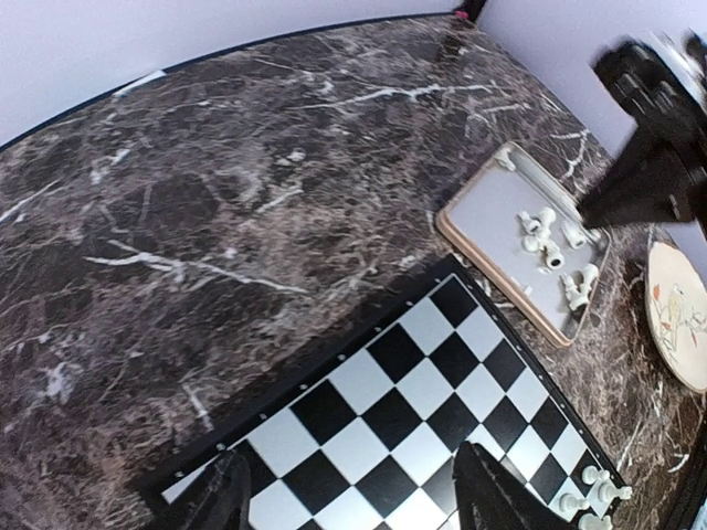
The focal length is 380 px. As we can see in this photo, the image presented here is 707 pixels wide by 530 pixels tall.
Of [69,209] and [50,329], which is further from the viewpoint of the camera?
[69,209]

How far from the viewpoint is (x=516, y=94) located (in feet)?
1.512

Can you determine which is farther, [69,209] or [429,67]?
[429,67]

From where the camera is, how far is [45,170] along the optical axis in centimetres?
25.9

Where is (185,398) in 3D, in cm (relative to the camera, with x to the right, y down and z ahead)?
(-10.2, 8.5, 22.0)

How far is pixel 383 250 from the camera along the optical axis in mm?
300

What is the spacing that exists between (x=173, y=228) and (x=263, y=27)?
299mm

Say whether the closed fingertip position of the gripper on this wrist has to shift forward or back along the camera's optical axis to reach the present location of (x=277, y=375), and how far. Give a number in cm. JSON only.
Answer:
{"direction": "forward", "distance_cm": 14.9}

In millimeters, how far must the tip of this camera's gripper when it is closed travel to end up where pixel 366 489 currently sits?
141

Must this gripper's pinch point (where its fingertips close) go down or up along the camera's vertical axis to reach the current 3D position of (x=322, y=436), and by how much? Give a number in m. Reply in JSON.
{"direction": "down", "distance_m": 0.049}

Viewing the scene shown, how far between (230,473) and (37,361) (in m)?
0.220

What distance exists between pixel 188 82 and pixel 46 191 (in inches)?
6.94

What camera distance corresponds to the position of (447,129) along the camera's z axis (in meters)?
0.383

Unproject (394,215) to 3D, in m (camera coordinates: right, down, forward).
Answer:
(0.043, -0.043, 0.316)

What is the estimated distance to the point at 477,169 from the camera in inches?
14.48

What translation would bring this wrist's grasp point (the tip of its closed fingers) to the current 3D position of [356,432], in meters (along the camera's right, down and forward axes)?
(0.005, 0.049, 0.128)

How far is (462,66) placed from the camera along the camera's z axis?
0.454m

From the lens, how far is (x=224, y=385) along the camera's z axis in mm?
231

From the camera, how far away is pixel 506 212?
349 mm

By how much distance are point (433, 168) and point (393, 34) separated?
244 mm

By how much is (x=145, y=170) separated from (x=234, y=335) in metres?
0.161

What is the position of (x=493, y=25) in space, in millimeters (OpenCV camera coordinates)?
(283, -455, 580)

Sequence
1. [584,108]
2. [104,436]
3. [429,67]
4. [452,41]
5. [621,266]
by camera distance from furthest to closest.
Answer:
[584,108] → [452,41] → [429,67] → [621,266] → [104,436]

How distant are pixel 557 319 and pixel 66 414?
40.2 cm

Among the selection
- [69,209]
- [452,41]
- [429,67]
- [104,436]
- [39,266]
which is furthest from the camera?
[452,41]

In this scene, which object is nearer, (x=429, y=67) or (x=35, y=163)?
(x=35, y=163)

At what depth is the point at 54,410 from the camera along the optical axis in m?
0.192
